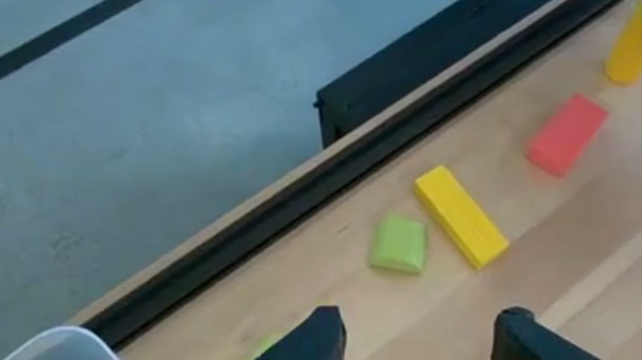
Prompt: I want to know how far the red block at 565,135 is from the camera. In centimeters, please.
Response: 39.9 cm

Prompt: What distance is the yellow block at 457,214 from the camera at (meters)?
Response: 0.375 m

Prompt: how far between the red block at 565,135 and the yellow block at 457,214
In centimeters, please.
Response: 10.2 cm

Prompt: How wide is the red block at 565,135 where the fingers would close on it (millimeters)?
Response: 32 mm

